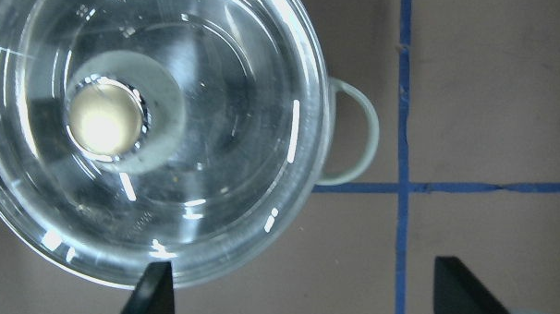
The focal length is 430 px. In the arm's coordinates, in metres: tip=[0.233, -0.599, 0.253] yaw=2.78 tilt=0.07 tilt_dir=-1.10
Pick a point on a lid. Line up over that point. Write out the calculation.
Lid: pixel (151, 99)
Where the gripper would land: (297, 194)
Error right in the picture ≈ -0.079 m
Error up in the picture ≈ 0.064 m
Picture right, in the arm's axes = (cos(yaw), sin(yaw)) = (cos(2.78), sin(2.78)) = (-0.935, 0.354)
Picture up, in the arm's axes = (-sin(yaw), cos(yaw)) = (-0.354, -0.935)
Move = error right · picture right + error up · picture up = -0.079 · (-0.935, 0.354) + 0.064 · (-0.354, -0.935) = (0.051, -0.088) m
Target = tip + move = (0.233, -0.599) + (0.051, -0.088) = (0.284, -0.687) m
Length of the move = √(0.051² + (-0.088)²) = 0.102 m
Lined up to begin with (within 0.02 m)? 0.102 ≥ 0.02, so no
